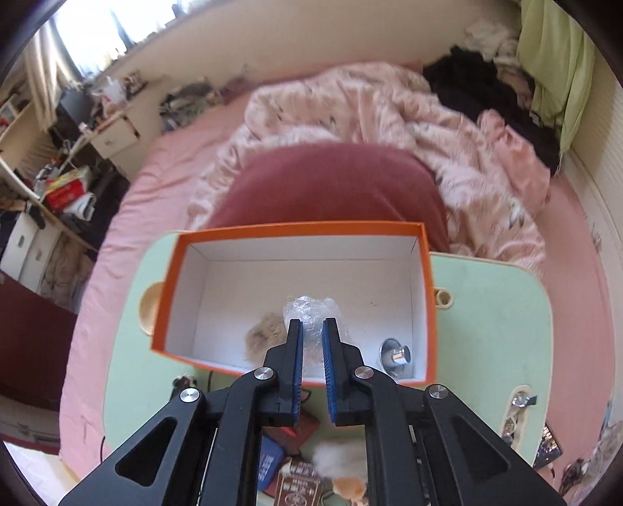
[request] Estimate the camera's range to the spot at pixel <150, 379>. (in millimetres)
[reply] The spot at pixel <150, 379> sits about 255 millimetres away.
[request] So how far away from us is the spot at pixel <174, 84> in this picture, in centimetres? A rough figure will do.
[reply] It's roughly 93 centimetres from the lens.
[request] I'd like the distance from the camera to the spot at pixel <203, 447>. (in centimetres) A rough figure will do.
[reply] The depth is 5 centimetres.
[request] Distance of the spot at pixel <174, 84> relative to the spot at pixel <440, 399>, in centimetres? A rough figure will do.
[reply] approx 161 centimetres
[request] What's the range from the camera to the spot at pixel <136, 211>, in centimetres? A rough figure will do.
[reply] Looks like 76 centimetres.
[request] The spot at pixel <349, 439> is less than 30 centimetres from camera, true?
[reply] Yep.
